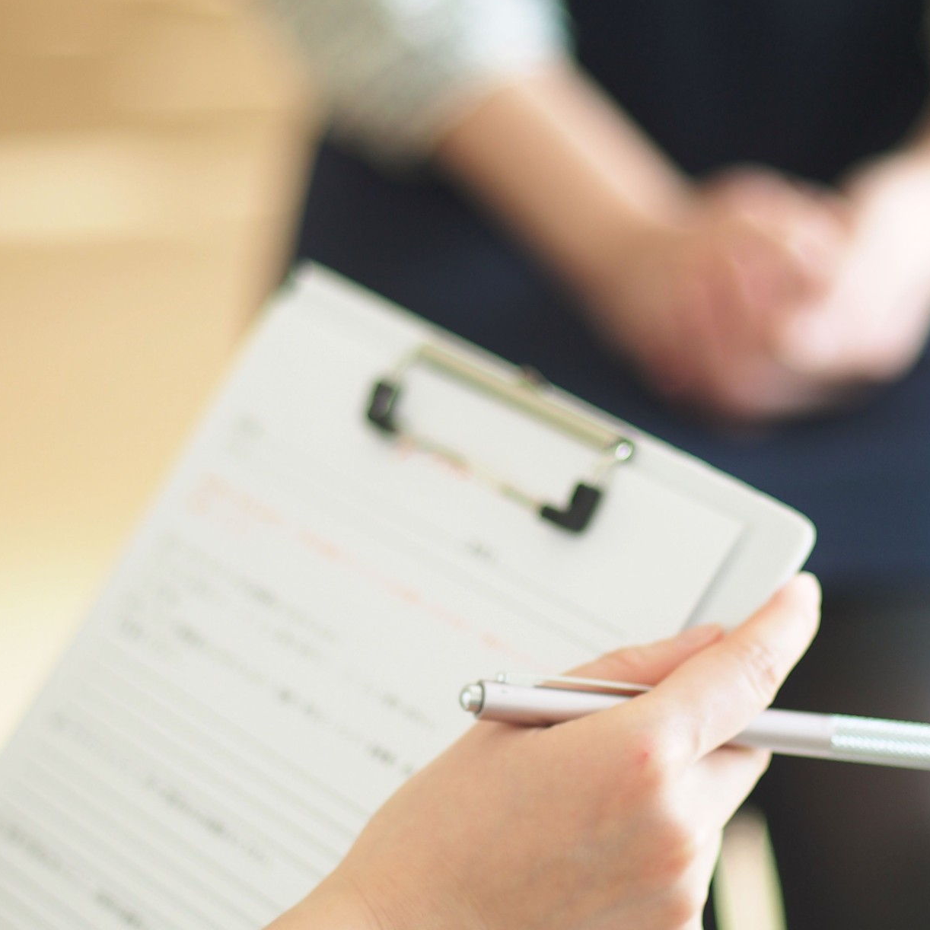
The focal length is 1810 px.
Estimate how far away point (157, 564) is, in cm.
57.4
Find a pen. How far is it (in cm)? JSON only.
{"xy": [759, 730], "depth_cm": 46.7}
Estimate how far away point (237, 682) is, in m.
0.549
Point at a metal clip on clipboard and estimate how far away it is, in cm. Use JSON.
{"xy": [524, 403], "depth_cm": 54.4}
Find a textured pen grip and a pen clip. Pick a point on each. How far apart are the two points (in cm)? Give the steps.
Textured pen grip: pixel (892, 742), depth ≈ 46.8 cm
Pen clip: pixel (571, 683), depth ≈ 47.8 cm
Difference across the image ≈ 8.4 cm
Depth difference = 47.8 − 46.8 = 1.0 cm
Distance = √(difference across the image² + depth difference²) = √(8.4² + 1.0²) = 8.5 cm
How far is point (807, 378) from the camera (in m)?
0.743
